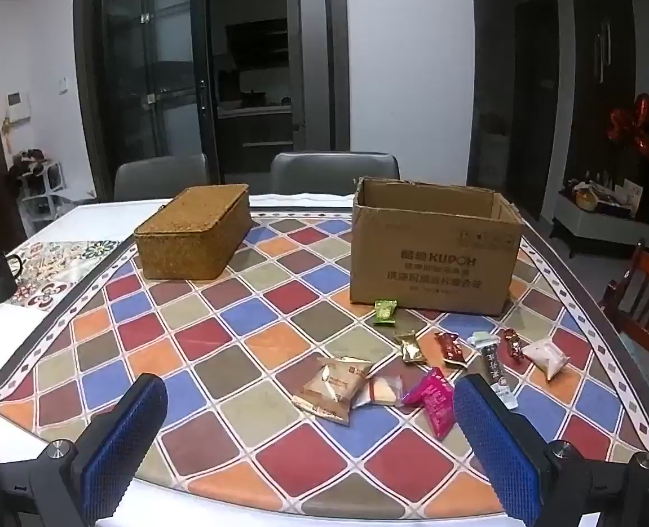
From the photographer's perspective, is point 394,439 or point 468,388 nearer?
point 468,388

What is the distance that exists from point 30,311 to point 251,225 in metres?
0.52

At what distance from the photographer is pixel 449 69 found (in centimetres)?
135.3

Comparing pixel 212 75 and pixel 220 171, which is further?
pixel 220 171

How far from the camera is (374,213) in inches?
16.95

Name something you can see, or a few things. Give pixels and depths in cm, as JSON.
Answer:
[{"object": "beige-and-brown packet", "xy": [333, 388], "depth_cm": 33.5}, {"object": "closed rectangular woven straw basket", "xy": [196, 239], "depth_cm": 53.6}, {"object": "patterned placemat", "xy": [71, 261], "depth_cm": 65.9}]

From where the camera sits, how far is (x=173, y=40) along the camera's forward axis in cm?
146.1

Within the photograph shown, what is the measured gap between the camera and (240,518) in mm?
234

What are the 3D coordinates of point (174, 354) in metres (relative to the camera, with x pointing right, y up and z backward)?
(-0.196, -0.119, -0.413)

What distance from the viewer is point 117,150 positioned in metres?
1.81

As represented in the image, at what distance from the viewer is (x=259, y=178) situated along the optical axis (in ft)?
11.41

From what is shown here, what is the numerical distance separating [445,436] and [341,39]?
158.0cm

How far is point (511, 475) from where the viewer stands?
0.214ft

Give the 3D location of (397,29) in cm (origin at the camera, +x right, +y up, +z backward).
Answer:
(33.9, 106.4, -128.7)

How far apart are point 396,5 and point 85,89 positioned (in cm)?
175.0

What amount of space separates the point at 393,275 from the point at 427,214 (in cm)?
10.0

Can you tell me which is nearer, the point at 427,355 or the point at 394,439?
the point at 394,439

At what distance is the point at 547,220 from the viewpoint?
98.61 inches
